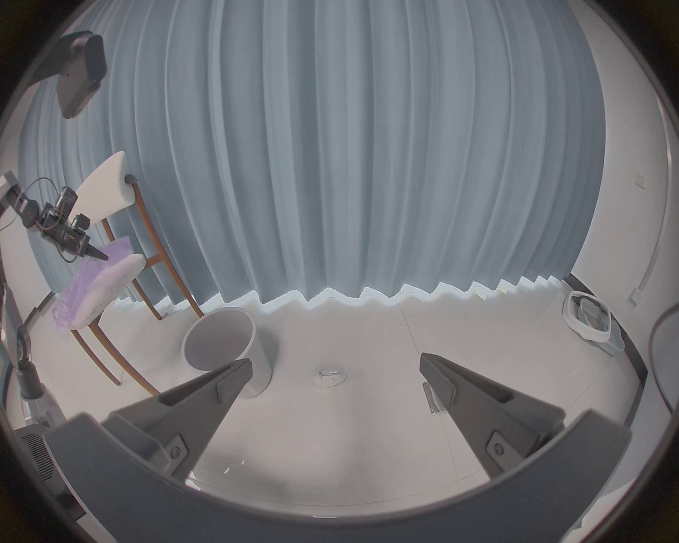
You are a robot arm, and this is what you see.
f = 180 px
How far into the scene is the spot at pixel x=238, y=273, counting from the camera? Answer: 805mm.
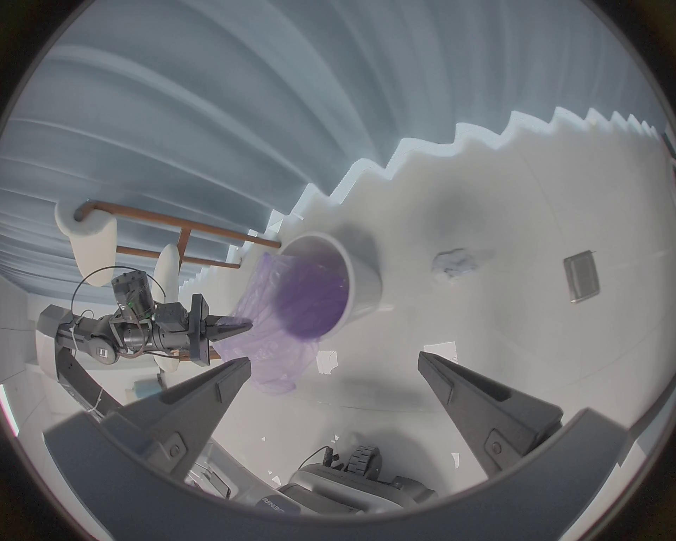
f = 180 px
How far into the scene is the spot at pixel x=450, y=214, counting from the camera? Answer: 439mm.
